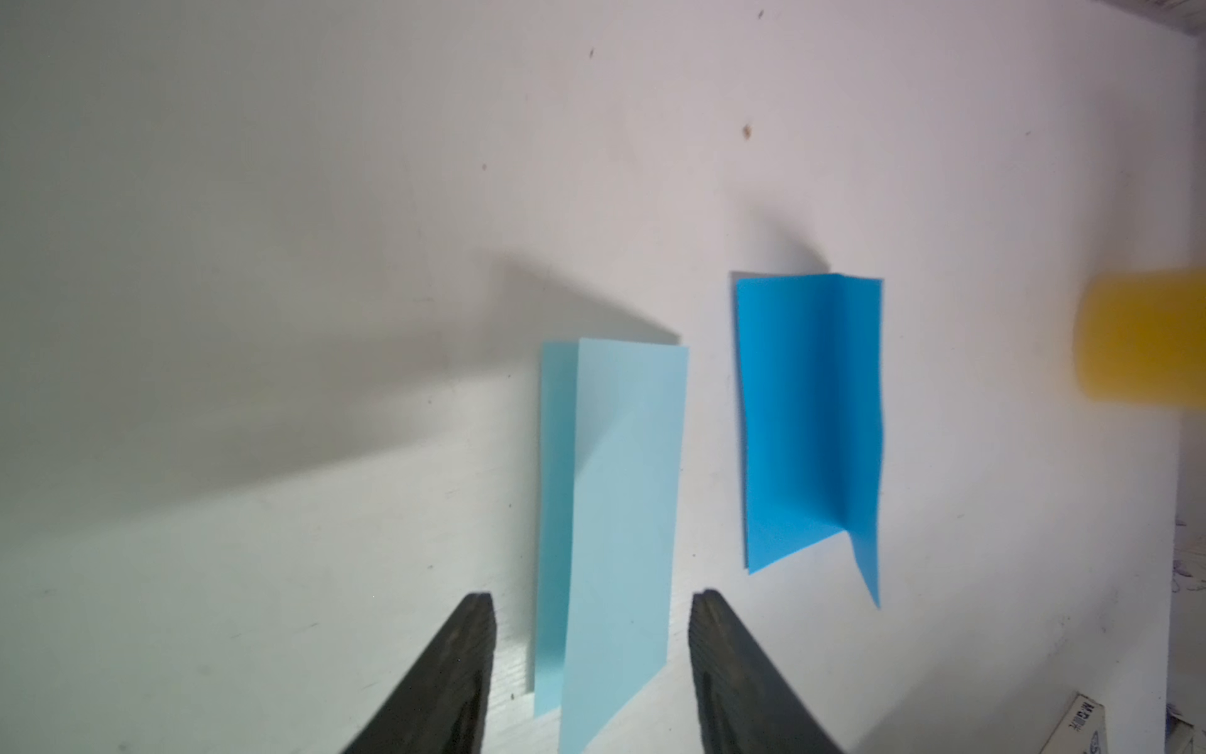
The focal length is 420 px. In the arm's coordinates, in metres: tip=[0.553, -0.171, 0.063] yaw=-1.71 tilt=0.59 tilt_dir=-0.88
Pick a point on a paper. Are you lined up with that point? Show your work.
Paper: pixel (806, 320)
Spot straight below the gripper: (533, 527)
Error right in the image ~ 0.123 m
Error up in the image ~ 0.067 m
Image right, in the arm's axes = (cos(yaw), sin(yaw)) = (cos(-1.71), sin(-1.71)) = (-0.139, -0.990)
Image up, in the arm's axes = (-sin(yaw), cos(yaw)) = (0.990, -0.139)
Move = error right * image right + error up * image up = 0.123 * (-0.139, -0.990) + 0.067 * (0.990, -0.139) = (0.049, -0.131) m
Goal = tip + move = (0.553, -0.171) + (0.049, -0.131) = (0.602, -0.302) m
Length of the move = sqrt(0.049**2 + (-0.131)**2) = 0.140 m
Lined up (within 0.02 m)? 0.140 >= 0.02, so no
